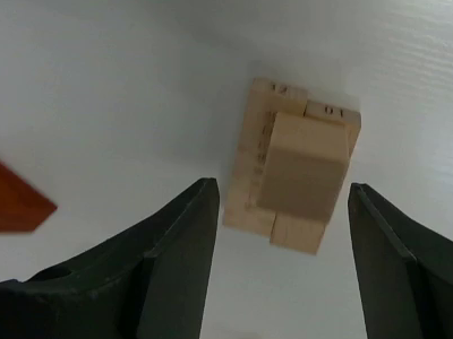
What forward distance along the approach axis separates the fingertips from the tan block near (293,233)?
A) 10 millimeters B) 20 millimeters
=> B
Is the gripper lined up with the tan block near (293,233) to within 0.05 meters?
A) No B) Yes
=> A
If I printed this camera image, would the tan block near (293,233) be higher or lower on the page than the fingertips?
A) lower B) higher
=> A
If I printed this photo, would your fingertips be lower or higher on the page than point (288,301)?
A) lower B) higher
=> B
